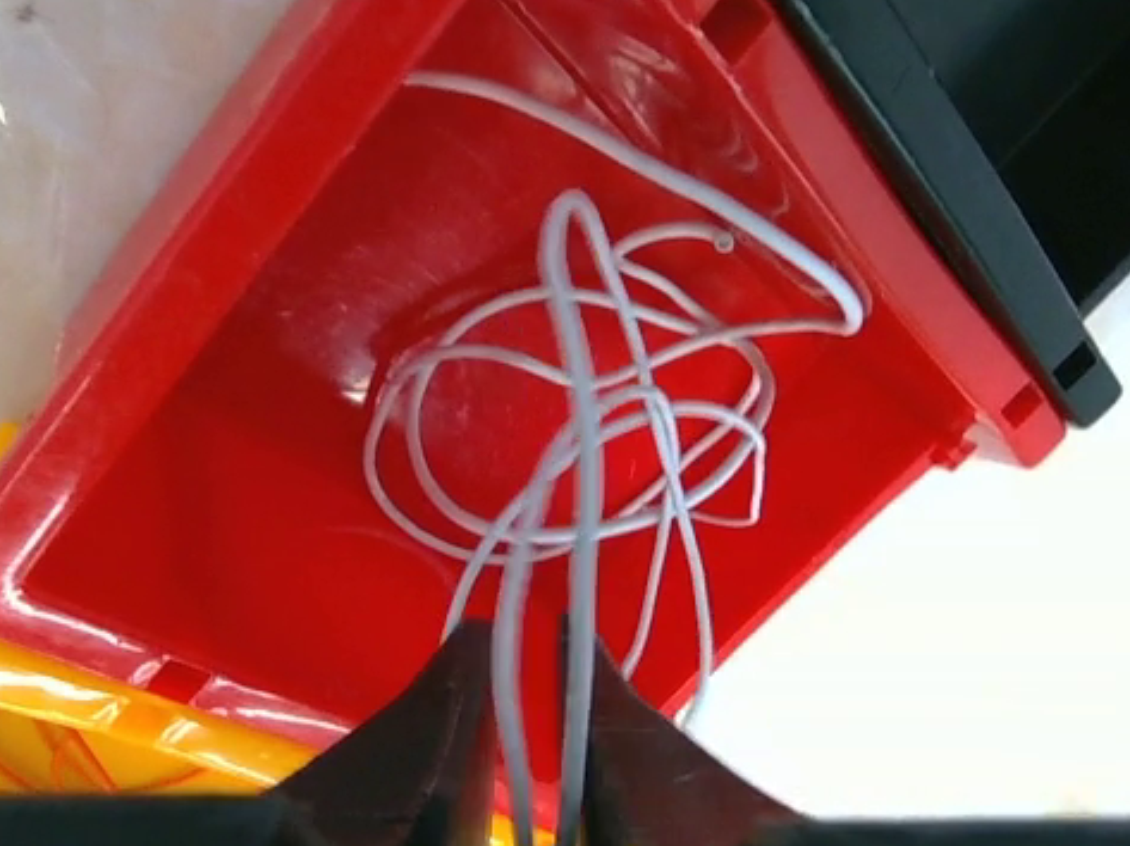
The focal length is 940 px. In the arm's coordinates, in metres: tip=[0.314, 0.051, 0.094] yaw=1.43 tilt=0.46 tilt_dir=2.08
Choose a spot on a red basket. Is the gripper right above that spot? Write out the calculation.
Red basket: pixel (182, 536)
Going straight down, the gripper lands at: (398, 427)
Offset right in the picture ≈ -0.047 m
Offset up in the picture ≈ 0.013 m, after correcting for the viewing angle (in raw pixels, the point is below the landing spot)
Picture right, in the arm's axes = (cos(yaw), sin(yaw)) = (cos(1.43), sin(1.43)) = (0.140, 0.990)
Picture up, in the arm's axes = (-sin(yaw), cos(yaw)) = (-0.990, 0.140)
Move = offset right × picture right + offset up × picture up = -0.047 × (0.140, 0.990) + 0.013 × (-0.990, 0.140) = (-0.019, -0.045) m
Goal = tip + move = (0.314, 0.051) + (-0.019, -0.045) = (0.295, 0.006) m
Length of the move = √((-0.019)² + (-0.045)²) = 0.049 m
Lined up (within 0.02 m)? 0.049 ≥ 0.02, so no
